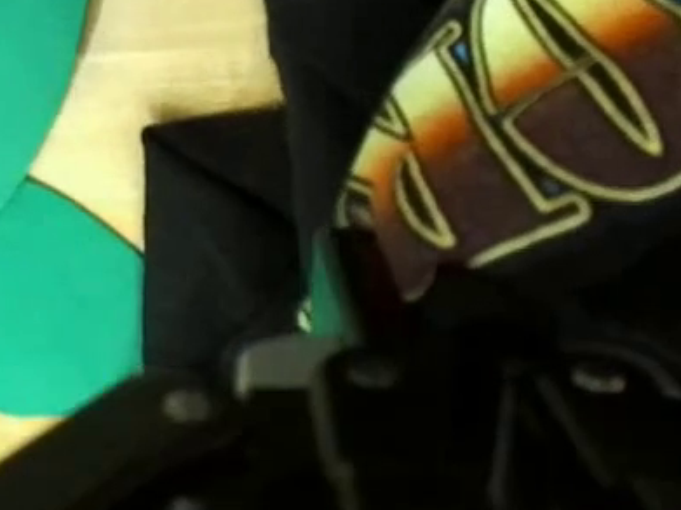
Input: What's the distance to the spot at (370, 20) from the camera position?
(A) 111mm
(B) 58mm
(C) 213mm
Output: C
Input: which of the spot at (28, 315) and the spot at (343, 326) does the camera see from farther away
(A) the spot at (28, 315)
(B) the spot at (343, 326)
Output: A
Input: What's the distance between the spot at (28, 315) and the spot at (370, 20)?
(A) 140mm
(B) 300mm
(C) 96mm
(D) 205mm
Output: D
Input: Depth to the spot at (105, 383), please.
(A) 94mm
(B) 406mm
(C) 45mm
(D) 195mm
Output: B
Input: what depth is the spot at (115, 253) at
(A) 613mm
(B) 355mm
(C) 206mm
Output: B
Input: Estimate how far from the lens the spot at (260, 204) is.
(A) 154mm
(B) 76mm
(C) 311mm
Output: C
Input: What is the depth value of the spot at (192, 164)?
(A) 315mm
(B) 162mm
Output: A
